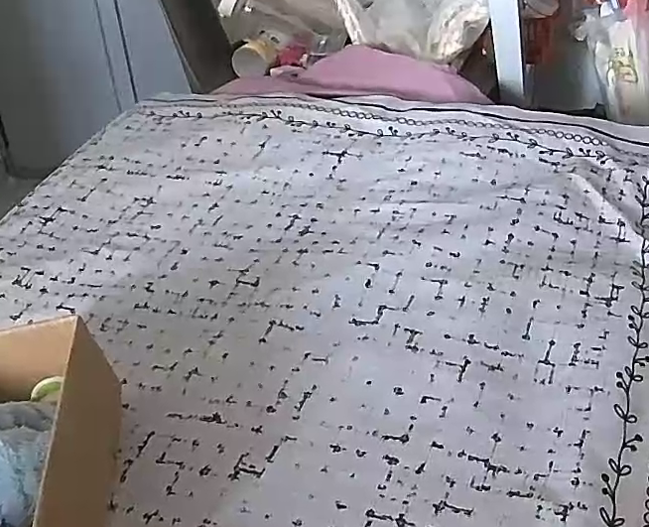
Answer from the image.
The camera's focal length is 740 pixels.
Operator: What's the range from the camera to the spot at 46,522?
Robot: Approximately 36.4 centimeters.
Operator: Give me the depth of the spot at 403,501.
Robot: Approximately 45.3 centimeters.
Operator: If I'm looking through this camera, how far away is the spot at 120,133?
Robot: Approximately 96.9 centimeters.
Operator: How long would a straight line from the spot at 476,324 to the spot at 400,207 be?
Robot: Approximately 19.1 centimeters.
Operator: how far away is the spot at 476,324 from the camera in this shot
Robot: Approximately 58.1 centimeters.
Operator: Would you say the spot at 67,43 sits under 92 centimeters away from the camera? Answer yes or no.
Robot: No.
